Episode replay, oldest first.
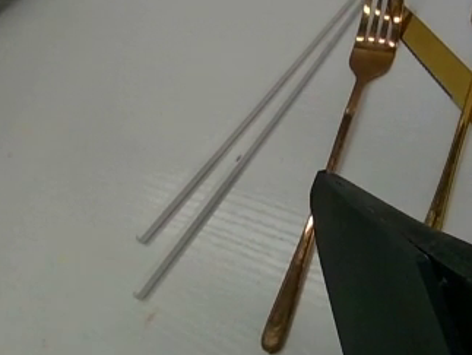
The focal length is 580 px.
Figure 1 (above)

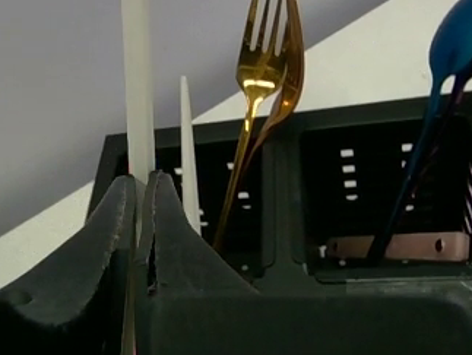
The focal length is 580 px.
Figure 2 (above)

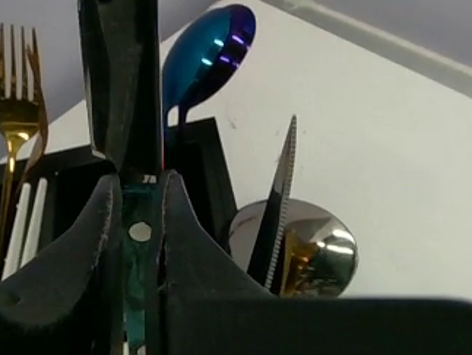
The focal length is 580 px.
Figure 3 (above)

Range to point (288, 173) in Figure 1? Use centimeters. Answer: About 32.4 cm.
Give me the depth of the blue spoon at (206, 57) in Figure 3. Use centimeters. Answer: About 26.4 cm.
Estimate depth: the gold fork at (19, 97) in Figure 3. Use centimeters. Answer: About 27.5 cm.
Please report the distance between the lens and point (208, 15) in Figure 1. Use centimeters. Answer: About 38.1 cm.
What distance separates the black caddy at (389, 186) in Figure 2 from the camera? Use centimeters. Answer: About 30.7 cm.
